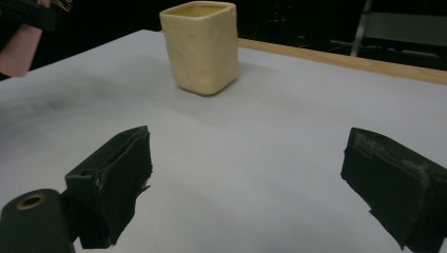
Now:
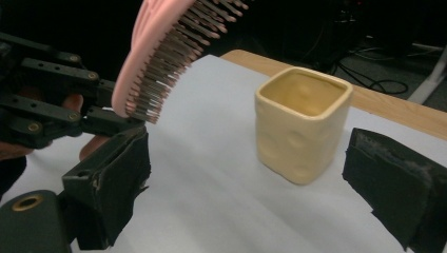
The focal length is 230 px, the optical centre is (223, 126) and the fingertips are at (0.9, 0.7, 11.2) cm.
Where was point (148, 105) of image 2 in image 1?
out of view
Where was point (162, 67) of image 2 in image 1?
out of view
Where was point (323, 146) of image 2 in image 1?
[217, 50]
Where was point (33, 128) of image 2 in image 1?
out of view
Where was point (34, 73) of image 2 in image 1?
out of view
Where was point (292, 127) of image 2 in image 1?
[188, 31]
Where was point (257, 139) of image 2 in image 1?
[171, 65]
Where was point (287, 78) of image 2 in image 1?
[191, 10]
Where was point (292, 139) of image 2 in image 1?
[189, 44]
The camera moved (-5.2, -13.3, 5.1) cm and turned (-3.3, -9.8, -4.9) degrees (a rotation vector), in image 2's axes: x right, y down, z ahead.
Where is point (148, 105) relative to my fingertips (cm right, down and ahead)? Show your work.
In image 1: out of view, so can't triangulate
Depth: about 15.1 cm
Right of the camera = (x - centre x) * depth / focal length = (148 - 223) * 15.1 / 230 = -4.9 cm
Down from the camera = (y - centre y) * depth / focal length = (105 - 126) * 15.1 / 230 = -1.4 cm
From the fingertips = (right, down, depth) - fingertips = (-4.9, -1.4, 15.1) - (0.9, 0.7, 11.2) = (-5.8, -2.1, 3.9) cm
Between the fingers? no
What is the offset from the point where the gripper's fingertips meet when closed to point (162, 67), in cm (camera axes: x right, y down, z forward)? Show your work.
In image 1: out of view, so can't triangulate
Depth: about 13.7 cm
Right of the camera = (x - centre x) * depth / focal length = (162 - 223) * 13.7 / 230 = -3.6 cm
Down from the camera = (y - centre y) * depth / focal length = (67 - 126) * 13.7 / 230 = -3.5 cm
From the fingertips = (right, down, depth) - fingertips = (-3.6, -3.5, 13.7) - (0.9, 0.7, 11.2) = (-4.5, -4.2, 2.5) cm
Between the fingers? no
